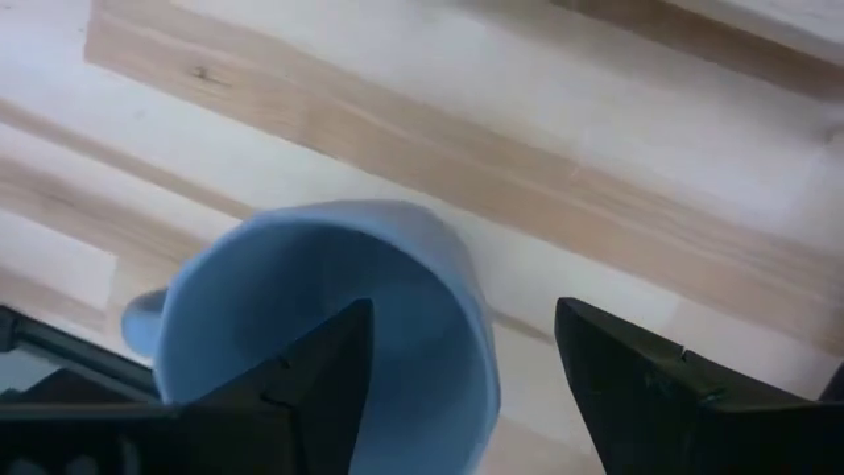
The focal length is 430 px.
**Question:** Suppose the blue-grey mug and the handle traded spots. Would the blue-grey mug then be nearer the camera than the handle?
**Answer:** yes

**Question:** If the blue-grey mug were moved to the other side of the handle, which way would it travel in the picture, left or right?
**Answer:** left

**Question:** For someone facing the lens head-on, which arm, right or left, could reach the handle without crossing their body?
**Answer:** right

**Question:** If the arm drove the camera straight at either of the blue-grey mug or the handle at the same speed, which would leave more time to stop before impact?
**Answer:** the blue-grey mug

